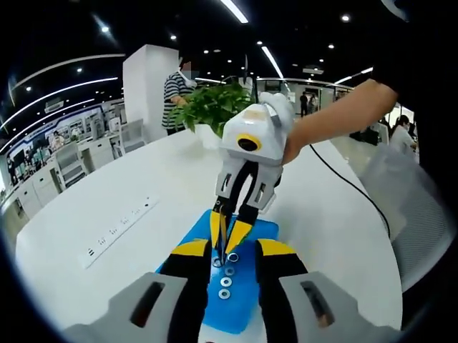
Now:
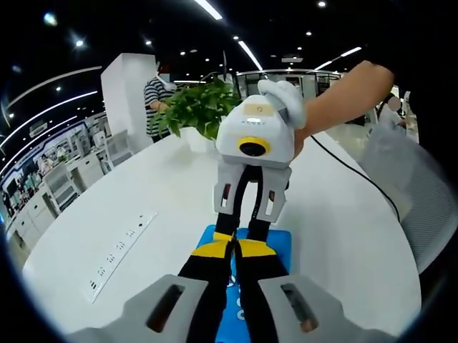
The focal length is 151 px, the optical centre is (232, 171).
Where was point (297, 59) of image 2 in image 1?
[318, 71]
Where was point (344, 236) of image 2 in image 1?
[331, 241]
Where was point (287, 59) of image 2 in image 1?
[308, 70]
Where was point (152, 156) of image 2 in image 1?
[164, 148]
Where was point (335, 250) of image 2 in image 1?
[319, 252]
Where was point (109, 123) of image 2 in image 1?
[126, 110]
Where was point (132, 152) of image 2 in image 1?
[145, 141]
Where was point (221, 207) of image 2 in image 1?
[221, 191]
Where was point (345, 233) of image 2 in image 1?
[332, 238]
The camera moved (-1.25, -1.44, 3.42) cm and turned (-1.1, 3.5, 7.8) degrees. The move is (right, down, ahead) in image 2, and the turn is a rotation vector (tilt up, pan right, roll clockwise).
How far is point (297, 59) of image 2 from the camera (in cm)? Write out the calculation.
In image 1: (318, 71)
Lens distortion: too large to triangulate
Depth ≈ 393.5 cm
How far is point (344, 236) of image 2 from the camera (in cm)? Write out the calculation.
In image 1: (331, 241)
Lens distortion: too large to triangulate
Depth ≈ 19.5 cm
